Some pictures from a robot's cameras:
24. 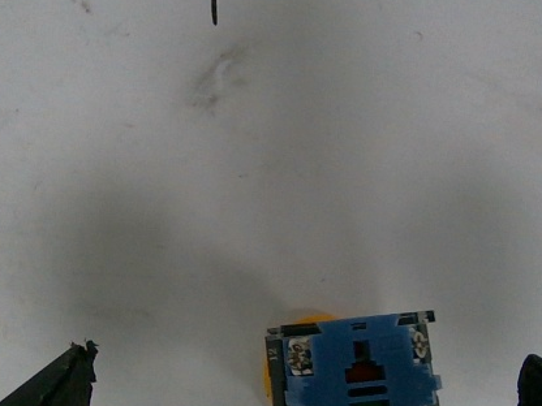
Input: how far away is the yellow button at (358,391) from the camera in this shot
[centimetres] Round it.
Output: 10 cm.
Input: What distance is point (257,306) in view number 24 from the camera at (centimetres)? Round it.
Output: 18 cm.
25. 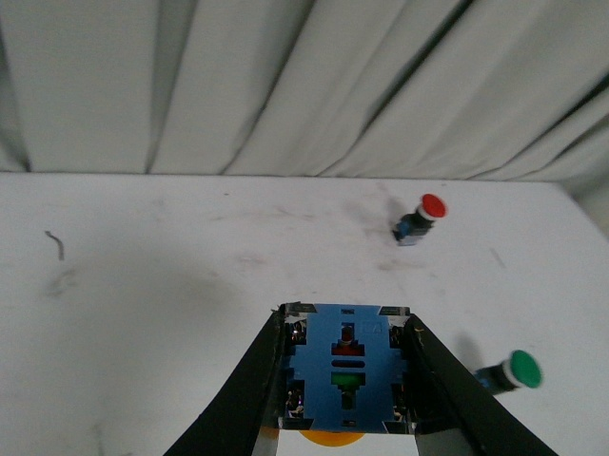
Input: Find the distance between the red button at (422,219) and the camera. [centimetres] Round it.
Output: 48 cm.
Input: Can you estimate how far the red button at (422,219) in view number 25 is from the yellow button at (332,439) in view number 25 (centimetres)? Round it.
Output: 42 cm.
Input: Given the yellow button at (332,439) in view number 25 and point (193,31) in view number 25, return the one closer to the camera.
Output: The yellow button at (332,439) in view number 25.
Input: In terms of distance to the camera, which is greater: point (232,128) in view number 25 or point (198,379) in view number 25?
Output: Point (232,128) in view number 25.
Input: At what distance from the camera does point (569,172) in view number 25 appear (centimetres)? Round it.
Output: 74 cm.
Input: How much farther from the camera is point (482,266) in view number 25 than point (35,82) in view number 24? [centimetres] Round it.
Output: 36 cm.
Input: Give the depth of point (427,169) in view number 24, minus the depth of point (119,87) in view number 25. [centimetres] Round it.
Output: -10 cm.
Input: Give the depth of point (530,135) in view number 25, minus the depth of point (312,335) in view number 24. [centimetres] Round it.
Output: 47 cm.
